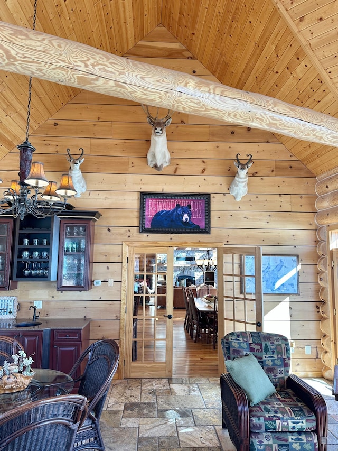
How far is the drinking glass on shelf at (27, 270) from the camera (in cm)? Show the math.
Edge pixels: (26, 261), (26, 277)
Real span ≈ 21.7 cm
Apparent span = 277 − 261 = 16 px
Focal length ≈ 310 px
Distance = focal length × real span ÷ apparent span = 310 × 21.7 ÷ 16 = 420.4 cm
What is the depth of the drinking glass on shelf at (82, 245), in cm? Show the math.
Edge pixels: (82, 238), (82, 252)
Real span ≈ 20.2 cm
Apparent span = 252 − 238 = 14 px
Distance = focal length × real span ÷ apparent span = 310 × 20.2 ÷ 14 = 447.3 cm
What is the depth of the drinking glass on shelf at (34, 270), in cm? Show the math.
Edge pixels: (34, 262), (34, 277)
Real span ≈ 21.0 cm
Apparent span = 277 − 262 = 15 px
Distance = focal length × real span ÷ apparent span = 310 × 21.0 ÷ 15 = 434.0 cm
